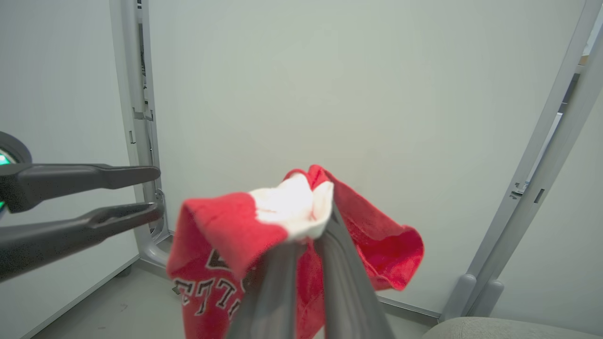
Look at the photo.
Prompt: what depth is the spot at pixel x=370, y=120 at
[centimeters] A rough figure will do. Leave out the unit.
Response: 55

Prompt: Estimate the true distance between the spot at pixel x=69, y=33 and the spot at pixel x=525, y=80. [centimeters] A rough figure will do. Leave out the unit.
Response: 91

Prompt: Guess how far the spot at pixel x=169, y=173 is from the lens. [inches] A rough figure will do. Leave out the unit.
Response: 30

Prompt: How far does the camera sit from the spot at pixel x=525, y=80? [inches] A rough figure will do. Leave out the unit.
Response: 18

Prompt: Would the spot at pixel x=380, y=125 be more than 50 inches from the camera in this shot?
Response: No

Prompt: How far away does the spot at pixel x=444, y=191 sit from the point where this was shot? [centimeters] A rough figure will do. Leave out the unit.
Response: 55

